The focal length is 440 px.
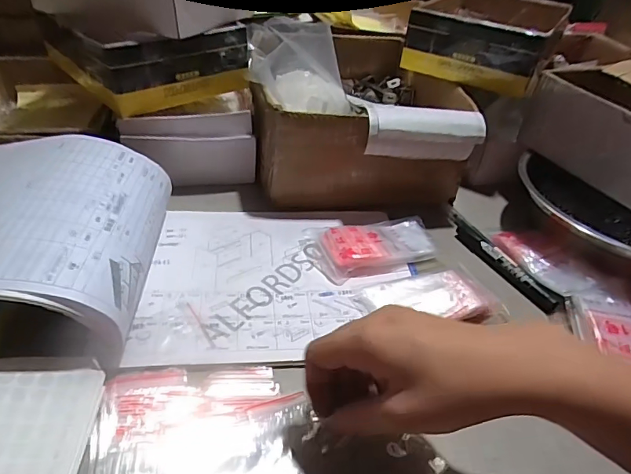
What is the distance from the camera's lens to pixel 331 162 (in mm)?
498

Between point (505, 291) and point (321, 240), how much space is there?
0.194m

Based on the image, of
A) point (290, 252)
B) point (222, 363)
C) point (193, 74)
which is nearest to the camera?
point (222, 363)

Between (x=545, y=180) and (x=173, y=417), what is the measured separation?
0.542 meters

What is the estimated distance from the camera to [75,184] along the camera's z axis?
377 mm

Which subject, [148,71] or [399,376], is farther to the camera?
[148,71]

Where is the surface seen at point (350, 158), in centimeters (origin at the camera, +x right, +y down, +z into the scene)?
(3.9, -8.8, 49.4)

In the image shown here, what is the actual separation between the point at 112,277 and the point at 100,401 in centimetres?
8.7

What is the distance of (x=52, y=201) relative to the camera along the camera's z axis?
0.356 m

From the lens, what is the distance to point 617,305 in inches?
16.38

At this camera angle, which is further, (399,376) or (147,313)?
(147,313)

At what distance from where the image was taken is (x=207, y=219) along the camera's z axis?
0.497 metres

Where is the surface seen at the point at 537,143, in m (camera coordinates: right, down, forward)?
(0.277, -0.117, 0.548)

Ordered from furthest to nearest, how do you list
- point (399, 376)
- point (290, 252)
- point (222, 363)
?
point (290, 252) → point (222, 363) → point (399, 376)

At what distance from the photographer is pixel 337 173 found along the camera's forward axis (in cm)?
50.8

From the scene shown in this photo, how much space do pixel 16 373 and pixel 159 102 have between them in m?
0.320

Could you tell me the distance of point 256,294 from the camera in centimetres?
41.0

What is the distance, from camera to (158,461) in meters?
0.281

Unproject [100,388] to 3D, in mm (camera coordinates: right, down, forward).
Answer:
(-153, 107, 313)

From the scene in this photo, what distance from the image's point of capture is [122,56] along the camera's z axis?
18.00 inches

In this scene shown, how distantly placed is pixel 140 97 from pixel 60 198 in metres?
0.176

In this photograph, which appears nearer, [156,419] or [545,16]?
[156,419]

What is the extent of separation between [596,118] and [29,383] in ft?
1.882
